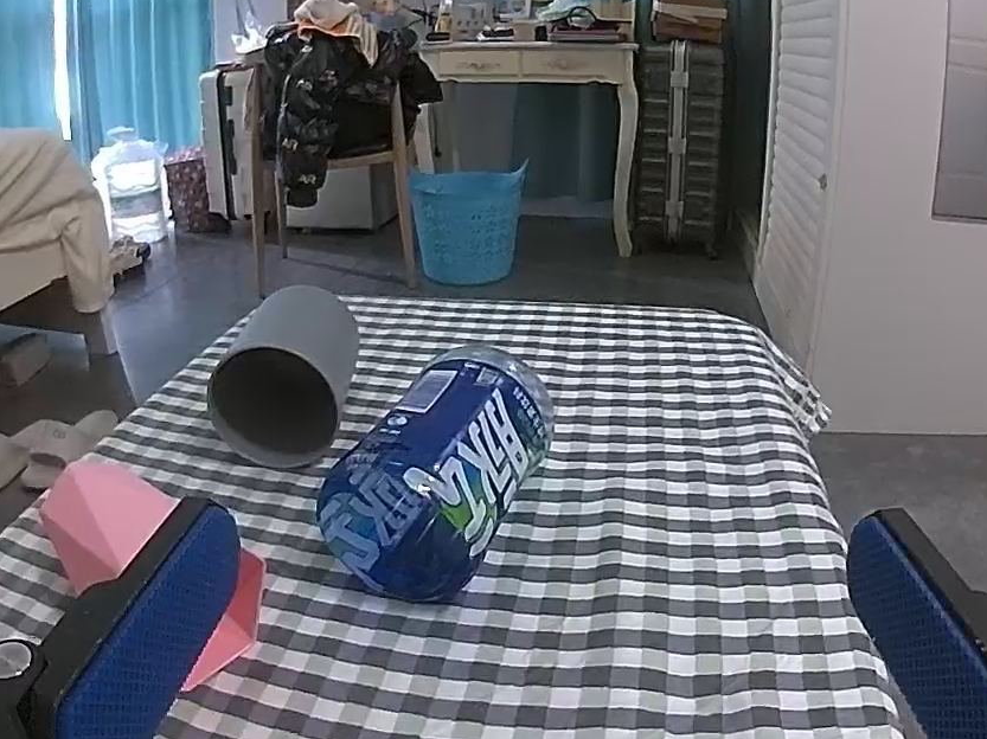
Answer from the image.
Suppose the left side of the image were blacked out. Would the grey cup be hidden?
Yes.
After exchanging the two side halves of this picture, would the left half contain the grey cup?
No.
